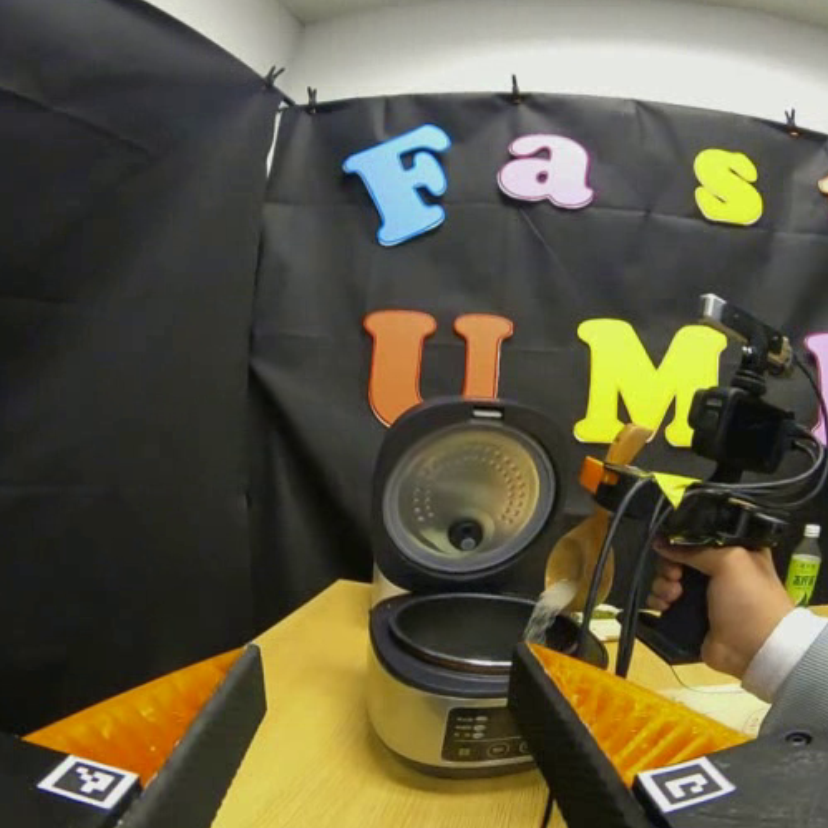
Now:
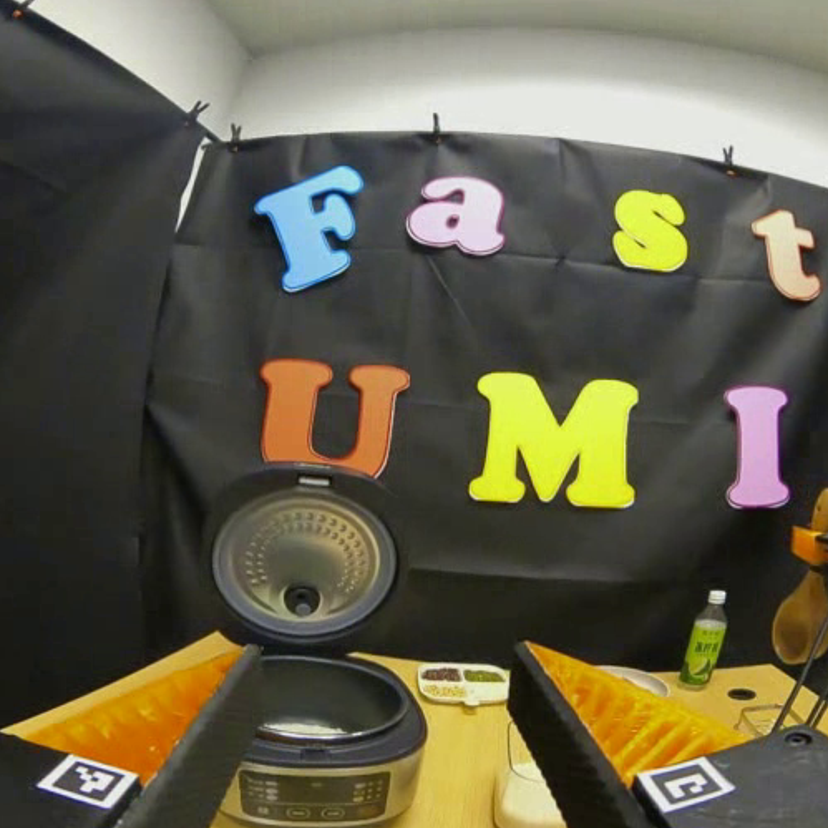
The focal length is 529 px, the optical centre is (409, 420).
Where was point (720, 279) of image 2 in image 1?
[794, 233]
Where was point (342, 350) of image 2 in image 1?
[444, 301]
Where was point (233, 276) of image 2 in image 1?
[326, 232]
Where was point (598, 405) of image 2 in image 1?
[690, 350]
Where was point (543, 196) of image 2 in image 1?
[625, 154]
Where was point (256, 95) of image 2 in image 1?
[317, 61]
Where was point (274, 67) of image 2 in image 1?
[330, 34]
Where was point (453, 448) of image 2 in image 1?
[558, 392]
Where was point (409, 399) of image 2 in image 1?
[513, 345]
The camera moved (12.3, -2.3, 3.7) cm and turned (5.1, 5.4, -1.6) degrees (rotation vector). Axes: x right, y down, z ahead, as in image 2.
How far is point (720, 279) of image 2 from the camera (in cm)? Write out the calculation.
In image 1: (794, 233)
Lens distortion: too large to triangulate
Depth ≈ 107.8 cm
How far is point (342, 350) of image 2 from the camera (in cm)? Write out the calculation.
In image 1: (444, 301)
Lens distortion: too large to triangulate
Depth ≈ 114.8 cm
